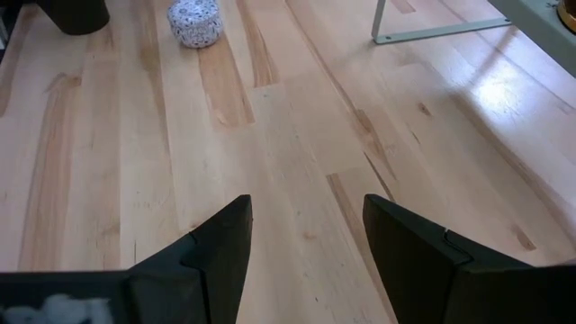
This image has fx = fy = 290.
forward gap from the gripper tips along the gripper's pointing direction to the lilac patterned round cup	27.4 centimeters
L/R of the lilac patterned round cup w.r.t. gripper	left
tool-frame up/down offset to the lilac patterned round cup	up: 9.0 centimeters
